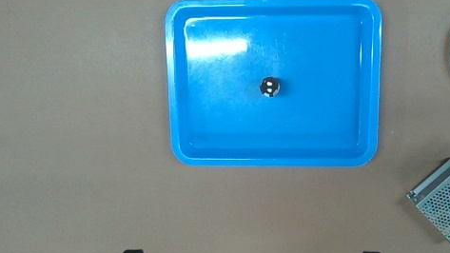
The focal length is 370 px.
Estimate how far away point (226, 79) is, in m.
0.606
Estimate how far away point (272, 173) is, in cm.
63.0
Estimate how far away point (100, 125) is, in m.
0.626
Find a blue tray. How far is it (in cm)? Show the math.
Pixel: (307, 51)
Edges: (168, 81), (379, 81)
Apparent size = 379 − 168 = 211 px
Physical size ≈ 32.9 cm
Distance from the camera = focal length × physical size / apparent size = 370 × 32.9 / 211 = 57.7 cm
